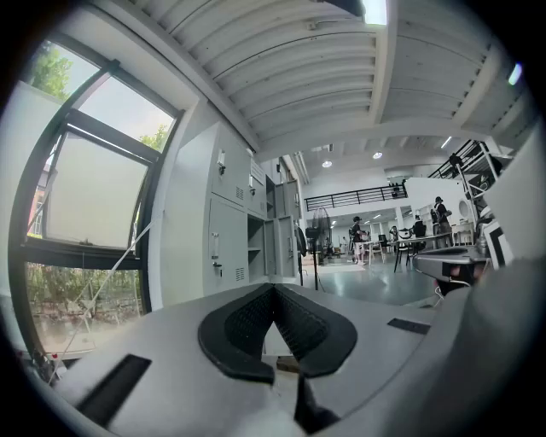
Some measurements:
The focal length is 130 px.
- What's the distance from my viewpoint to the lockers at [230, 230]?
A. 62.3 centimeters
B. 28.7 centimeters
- A
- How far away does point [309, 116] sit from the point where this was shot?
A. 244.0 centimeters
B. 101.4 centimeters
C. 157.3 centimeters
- C
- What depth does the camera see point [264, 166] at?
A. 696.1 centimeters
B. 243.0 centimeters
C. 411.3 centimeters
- B
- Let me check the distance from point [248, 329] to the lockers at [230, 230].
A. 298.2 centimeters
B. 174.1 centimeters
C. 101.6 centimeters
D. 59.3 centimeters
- D
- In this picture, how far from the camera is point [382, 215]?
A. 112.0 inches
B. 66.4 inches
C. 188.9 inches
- C
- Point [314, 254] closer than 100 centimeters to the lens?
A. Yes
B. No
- B
